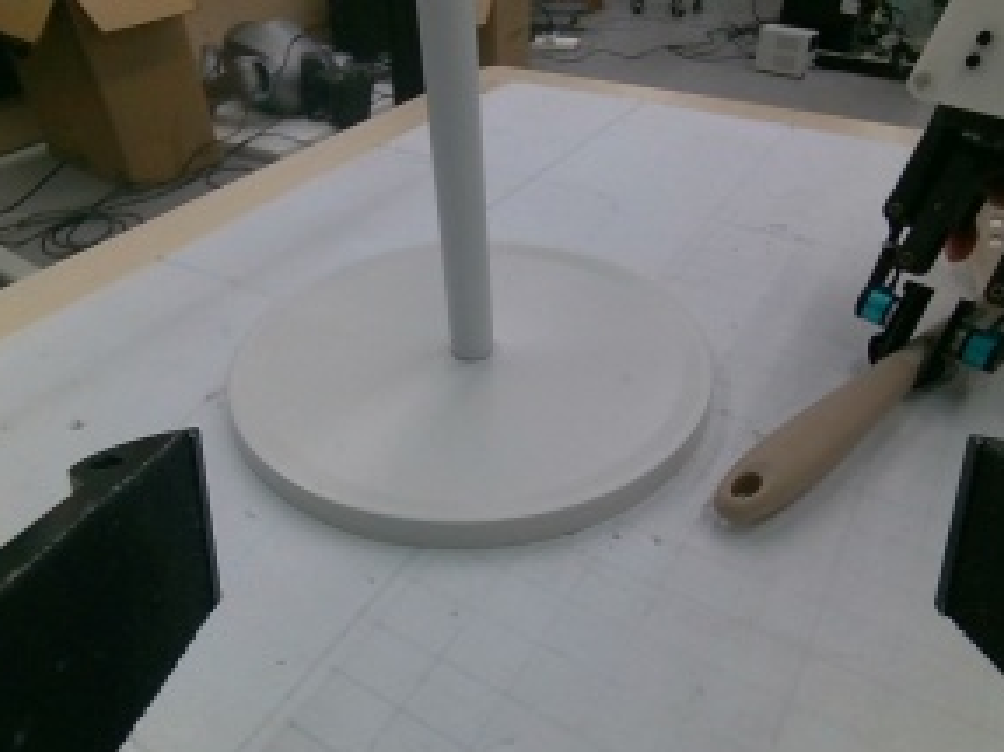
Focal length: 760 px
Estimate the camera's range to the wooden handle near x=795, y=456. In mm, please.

272mm.

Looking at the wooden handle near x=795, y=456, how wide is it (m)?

0.023m.

